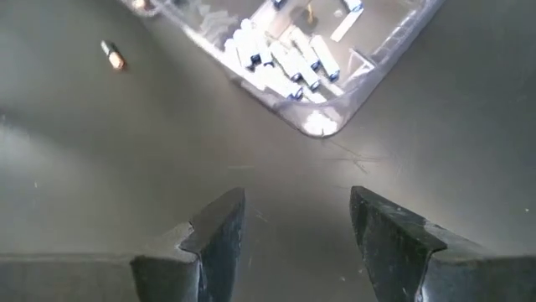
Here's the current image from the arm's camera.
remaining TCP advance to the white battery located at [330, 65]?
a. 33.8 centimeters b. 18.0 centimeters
b

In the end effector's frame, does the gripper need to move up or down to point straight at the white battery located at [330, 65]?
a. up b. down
a

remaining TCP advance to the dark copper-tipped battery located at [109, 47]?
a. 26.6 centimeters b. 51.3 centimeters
a

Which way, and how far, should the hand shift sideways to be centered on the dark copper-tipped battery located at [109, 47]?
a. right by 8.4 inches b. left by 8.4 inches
b

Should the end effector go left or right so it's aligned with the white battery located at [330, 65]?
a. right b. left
a

